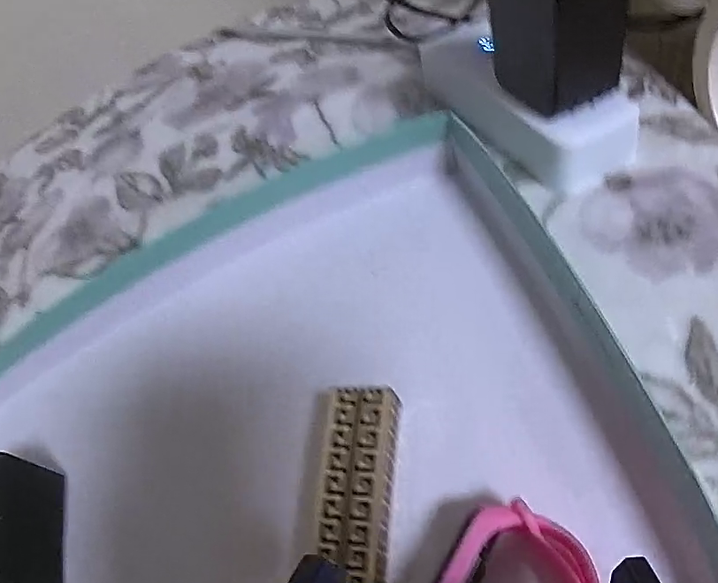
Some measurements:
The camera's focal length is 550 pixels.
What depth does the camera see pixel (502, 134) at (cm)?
23.0 centimetres
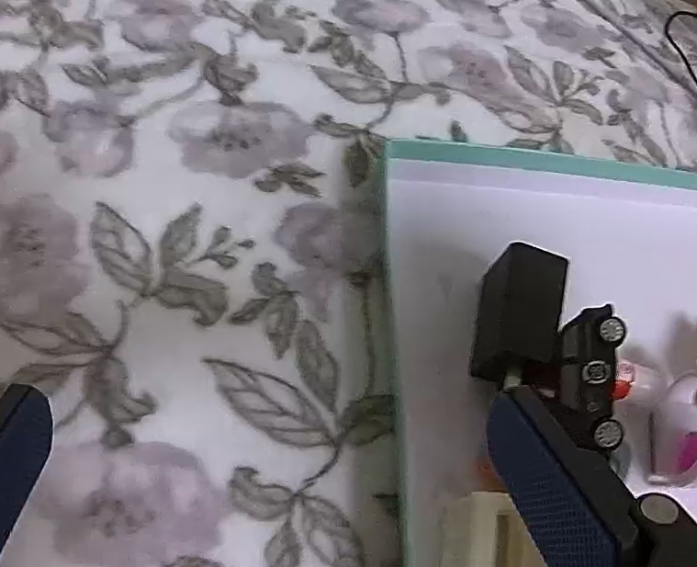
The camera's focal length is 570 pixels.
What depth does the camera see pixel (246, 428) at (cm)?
22.4 centimetres
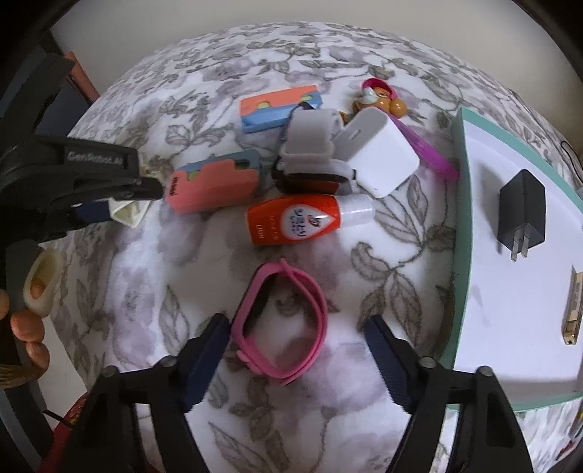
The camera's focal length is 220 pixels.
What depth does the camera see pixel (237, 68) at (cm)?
21.5 centimetres
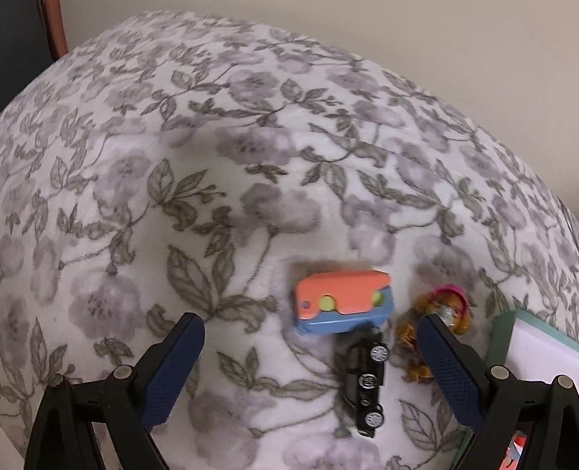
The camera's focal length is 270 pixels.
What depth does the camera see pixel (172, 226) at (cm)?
20.1 centimetres
